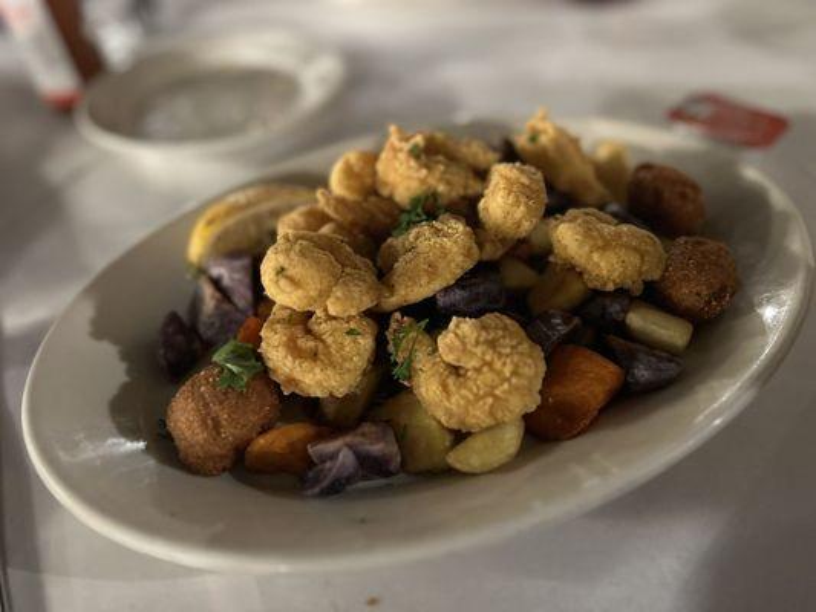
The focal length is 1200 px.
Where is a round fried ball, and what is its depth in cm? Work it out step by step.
Pixel: (219, 419)
Opposite edges: (176, 447), (273, 384)
Size in the image = sqrt((273 - 176)^2 + (447 - 384)^2) = 116 px
Real size ≈ 4.2 cm
Distance from the camera = focal length * real size / size in the image = 1200 * 4.2 / 116 = 43.4 cm
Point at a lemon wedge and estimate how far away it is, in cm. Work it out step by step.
Pixel: (242, 221)
Opposite edges: (187, 251), (306, 187)
Size in the image = sqrt((306 - 187)^2 + (251 - 187)^2) = 135 px
Real size ≈ 5.9 cm
Distance from the camera = focal length * real size / size in the image = 1200 * 5.9 / 135 = 52.4 cm
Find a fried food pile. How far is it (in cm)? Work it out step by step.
Pixel: (440, 308)
Opposite edges: (173, 400), (701, 230)
Size in the image = sqrt((701 - 173)^2 + (400 - 230)^2) = 555 px
Real size ≈ 20.8 cm
Distance from the camera = focal length * real size / size in the image = 1200 * 20.8 / 555 = 45.0 cm
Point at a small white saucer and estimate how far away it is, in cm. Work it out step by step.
Pixel: (213, 97)
Opposite edges: (75, 118), (345, 72)
Size in the image = sqrt((345 - 75)^2 + (118 - 72)^2) = 274 px
Real size ≈ 16.1 cm
Distance from the camera = focal length * real size / size in the image = 1200 * 16.1 / 274 = 70.5 cm
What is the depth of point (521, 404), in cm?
41.7
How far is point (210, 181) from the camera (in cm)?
64.9
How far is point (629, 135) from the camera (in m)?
0.554
